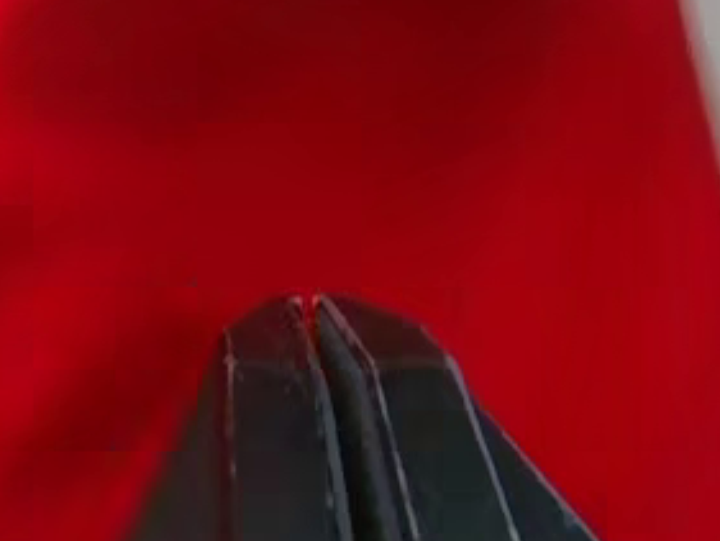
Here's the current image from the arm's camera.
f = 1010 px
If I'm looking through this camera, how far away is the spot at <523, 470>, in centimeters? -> Roughly 7.1 centimeters.
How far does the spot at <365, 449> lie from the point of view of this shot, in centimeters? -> About 6.9 centimeters from the camera.
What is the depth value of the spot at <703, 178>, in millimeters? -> 189 millimeters, roughly.
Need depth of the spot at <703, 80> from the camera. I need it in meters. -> Roughly 0.204 meters.
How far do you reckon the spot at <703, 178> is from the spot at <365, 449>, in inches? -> That's roughly 5.4 inches.
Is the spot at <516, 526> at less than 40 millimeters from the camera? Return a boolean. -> False
